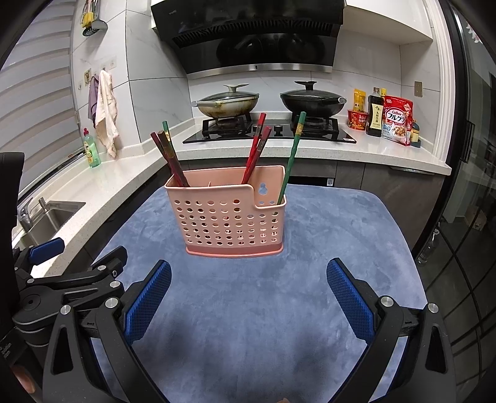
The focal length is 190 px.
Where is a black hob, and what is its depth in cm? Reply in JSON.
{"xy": [240, 128], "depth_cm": 88.2}
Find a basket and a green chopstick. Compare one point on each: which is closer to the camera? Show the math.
Basket: pixel (224, 219), depth ≈ 29.6 cm
Green chopstick: pixel (303, 113), depth ≈ 26.3 cm
Compare the depths: 26.3 < 29.6
Answer: green chopstick
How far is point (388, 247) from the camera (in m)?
0.316
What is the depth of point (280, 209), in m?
0.291
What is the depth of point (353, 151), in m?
0.603
